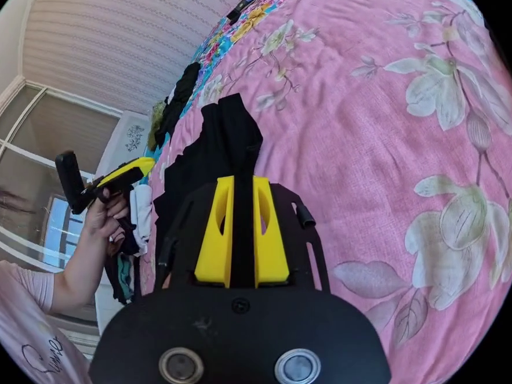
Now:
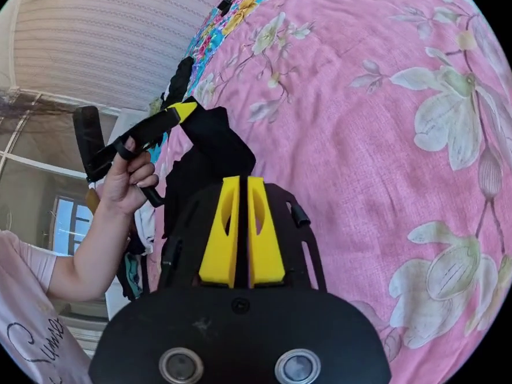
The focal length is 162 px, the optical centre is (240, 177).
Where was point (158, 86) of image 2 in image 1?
[162, 91]
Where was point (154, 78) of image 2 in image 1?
[159, 82]
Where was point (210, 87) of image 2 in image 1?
[218, 86]
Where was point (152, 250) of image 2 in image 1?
[146, 250]
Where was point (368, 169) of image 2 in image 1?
[370, 136]
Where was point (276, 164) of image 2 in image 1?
[285, 144]
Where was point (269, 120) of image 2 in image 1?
[277, 108]
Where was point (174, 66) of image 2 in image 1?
[180, 72]
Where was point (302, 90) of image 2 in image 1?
[307, 81]
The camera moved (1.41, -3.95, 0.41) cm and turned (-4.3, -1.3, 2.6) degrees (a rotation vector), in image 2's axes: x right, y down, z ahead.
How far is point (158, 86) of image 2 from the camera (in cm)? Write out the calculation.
In image 1: (162, 91)
Lens distortion: too large to triangulate
Depth by eye: about 142.8 cm
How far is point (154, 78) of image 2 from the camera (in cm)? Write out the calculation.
In image 1: (159, 82)
Lens distortion: too large to triangulate
Depth by eye: about 133.6 cm
